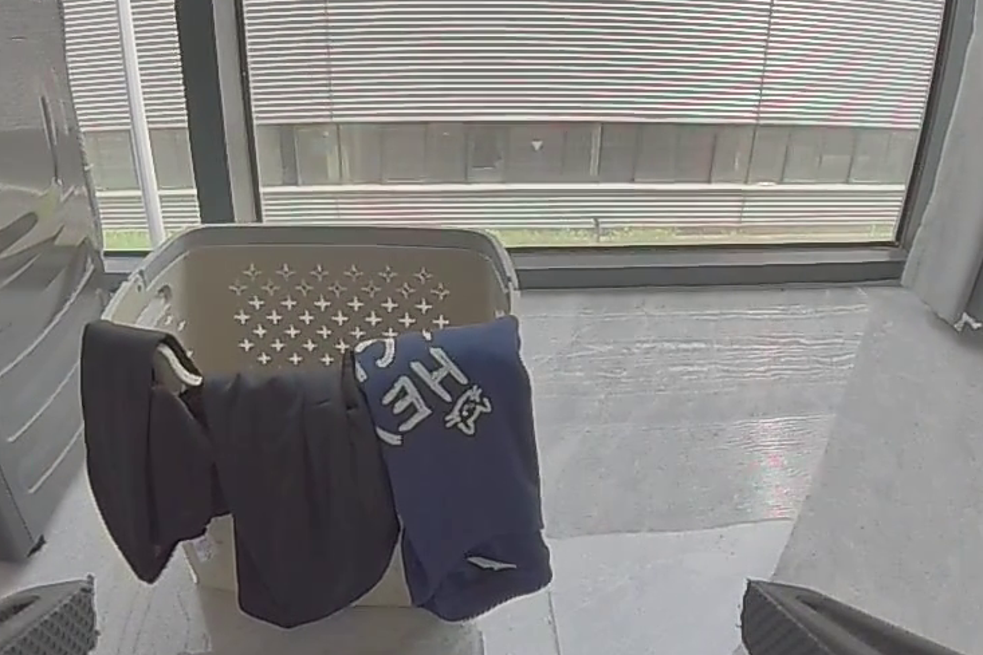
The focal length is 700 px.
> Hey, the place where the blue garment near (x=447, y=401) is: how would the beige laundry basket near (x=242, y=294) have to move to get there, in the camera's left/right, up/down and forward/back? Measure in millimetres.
226 mm to the right, 59 mm down, 290 mm back
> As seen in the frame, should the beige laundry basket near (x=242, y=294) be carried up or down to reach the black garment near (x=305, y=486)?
Down
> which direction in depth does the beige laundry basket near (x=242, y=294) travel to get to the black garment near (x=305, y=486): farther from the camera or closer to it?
Closer
